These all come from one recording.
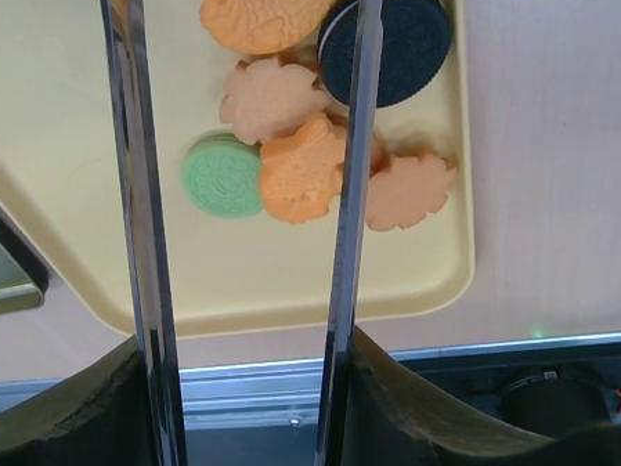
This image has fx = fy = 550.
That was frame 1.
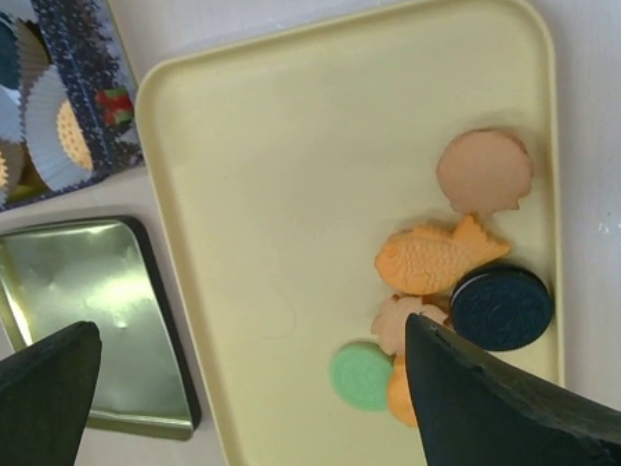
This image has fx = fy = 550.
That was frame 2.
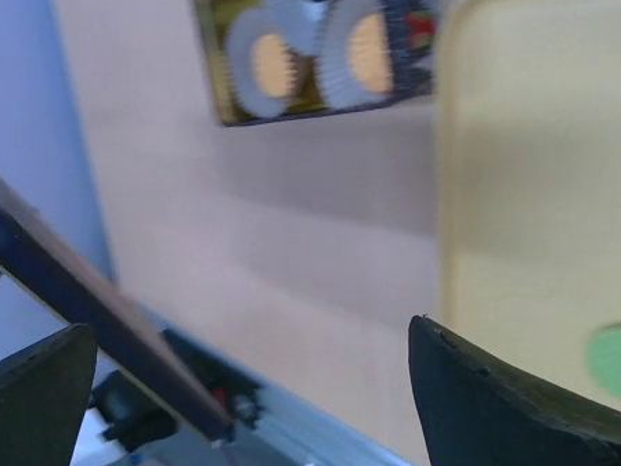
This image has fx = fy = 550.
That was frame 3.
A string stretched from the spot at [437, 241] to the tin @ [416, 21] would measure 6 inches.
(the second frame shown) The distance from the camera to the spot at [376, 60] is 11 inches.
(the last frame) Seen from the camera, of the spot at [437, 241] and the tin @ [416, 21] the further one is the spot at [437, 241].
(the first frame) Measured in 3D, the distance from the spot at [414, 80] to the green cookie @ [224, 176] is 4 inches.
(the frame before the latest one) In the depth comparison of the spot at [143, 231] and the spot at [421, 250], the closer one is the spot at [421, 250].
